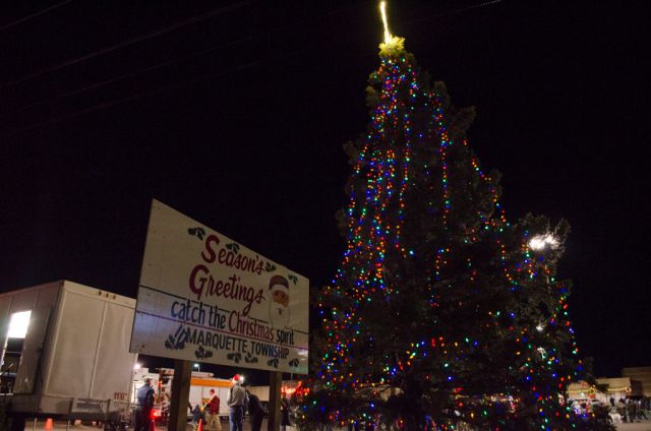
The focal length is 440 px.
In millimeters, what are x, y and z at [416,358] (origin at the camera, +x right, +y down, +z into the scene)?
(1831, 2875, 8867)

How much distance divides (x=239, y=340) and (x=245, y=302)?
41 cm

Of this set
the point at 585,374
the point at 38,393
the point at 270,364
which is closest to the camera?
the point at 270,364

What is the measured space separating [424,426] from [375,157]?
6.60 meters

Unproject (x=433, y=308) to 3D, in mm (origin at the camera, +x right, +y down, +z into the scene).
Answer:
(2314, 1988, 9414)

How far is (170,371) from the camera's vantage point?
22.6 meters

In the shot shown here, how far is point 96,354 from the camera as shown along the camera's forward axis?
831 cm

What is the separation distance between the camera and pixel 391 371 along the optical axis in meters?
9.29

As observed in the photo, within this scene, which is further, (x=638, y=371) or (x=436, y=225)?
(x=638, y=371)

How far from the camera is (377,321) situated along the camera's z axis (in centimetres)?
871

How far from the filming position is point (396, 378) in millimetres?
9281

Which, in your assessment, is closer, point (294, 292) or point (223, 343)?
point (223, 343)

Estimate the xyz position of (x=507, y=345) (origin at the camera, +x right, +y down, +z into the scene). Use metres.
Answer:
(3.71, 2.65, 9.00)

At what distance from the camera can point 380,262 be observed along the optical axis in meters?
10.4

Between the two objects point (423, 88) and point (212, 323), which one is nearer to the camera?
point (212, 323)

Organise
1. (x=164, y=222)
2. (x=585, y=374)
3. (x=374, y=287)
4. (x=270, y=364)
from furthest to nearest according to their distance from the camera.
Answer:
(x=374, y=287), (x=585, y=374), (x=270, y=364), (x=164, y=222)

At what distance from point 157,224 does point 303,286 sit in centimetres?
276

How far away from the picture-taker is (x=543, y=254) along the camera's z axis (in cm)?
1120

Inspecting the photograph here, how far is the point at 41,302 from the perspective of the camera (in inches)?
316

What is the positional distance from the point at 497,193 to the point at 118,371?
9.67 m

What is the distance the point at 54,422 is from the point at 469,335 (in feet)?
66.6

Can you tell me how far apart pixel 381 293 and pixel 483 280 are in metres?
2.26

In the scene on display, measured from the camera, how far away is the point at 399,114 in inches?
460
